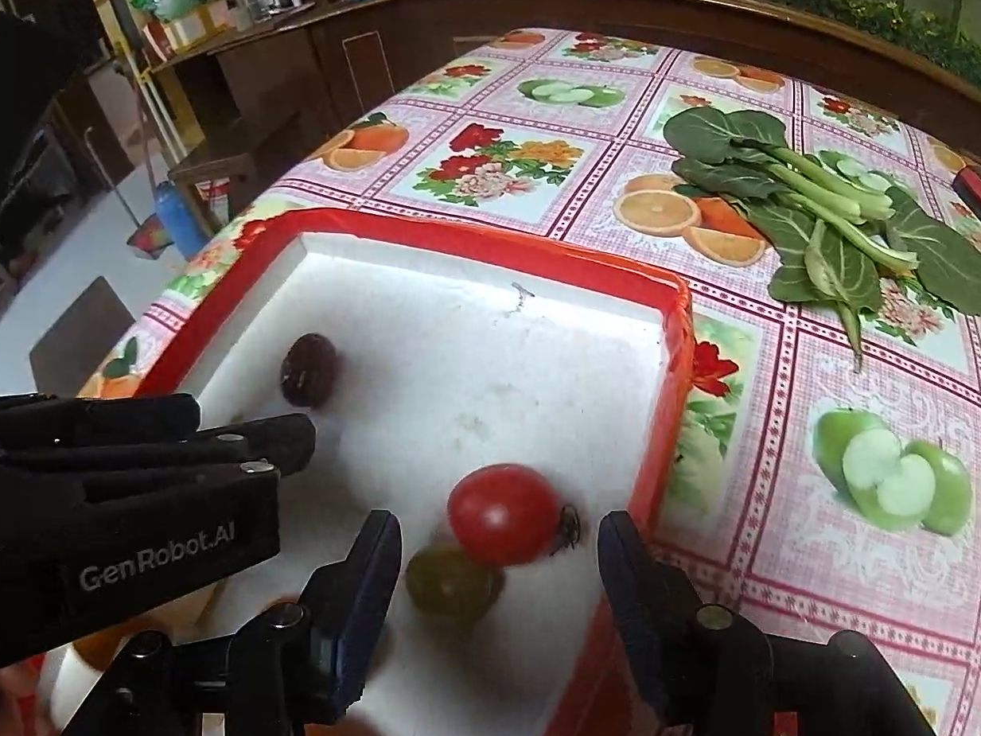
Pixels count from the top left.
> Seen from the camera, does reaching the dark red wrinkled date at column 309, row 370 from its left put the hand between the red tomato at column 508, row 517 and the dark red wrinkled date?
no
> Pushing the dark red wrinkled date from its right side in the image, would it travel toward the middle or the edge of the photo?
the edge
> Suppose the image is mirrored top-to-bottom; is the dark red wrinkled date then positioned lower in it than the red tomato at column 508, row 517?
yes
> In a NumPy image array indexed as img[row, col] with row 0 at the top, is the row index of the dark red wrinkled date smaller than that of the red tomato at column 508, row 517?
yes
